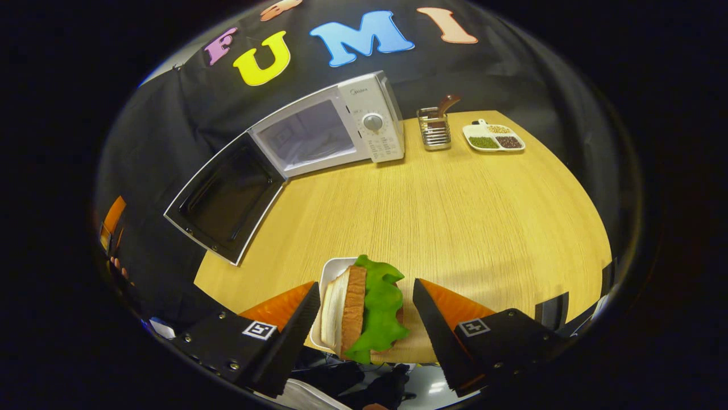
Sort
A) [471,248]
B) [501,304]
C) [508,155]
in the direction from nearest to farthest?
[501,304], [471,248], [508,155]

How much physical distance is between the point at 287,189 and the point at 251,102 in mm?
579

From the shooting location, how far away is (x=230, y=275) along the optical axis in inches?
13.87

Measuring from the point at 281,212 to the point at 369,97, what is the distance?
0.385 meters

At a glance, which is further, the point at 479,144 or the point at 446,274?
the point at 479,144

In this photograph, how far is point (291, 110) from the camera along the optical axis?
336 mm

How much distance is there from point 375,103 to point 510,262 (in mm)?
396

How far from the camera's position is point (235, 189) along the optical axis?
1.236 feet

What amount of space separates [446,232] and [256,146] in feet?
1.734

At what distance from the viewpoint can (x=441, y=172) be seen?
14.03 inches

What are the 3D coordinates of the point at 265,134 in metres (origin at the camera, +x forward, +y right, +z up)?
(0.427, -0.287, 0.241)

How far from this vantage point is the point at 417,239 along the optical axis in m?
0.273

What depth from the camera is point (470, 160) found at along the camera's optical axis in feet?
1.153

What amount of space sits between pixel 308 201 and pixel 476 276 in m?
0.405

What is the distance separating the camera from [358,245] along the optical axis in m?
0.303

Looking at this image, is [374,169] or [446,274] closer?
[446,274]

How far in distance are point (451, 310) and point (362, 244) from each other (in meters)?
0.221

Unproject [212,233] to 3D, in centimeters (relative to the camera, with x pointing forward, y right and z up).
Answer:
(30.5, -35.1, -6.5)

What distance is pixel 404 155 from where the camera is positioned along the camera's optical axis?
17.53 inches

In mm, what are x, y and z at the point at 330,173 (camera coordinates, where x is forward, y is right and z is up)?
(502, -101, 112)

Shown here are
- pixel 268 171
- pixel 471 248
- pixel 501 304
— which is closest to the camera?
pixel 501 304

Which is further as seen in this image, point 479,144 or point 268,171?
point 268,171

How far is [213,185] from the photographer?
30.9 cm
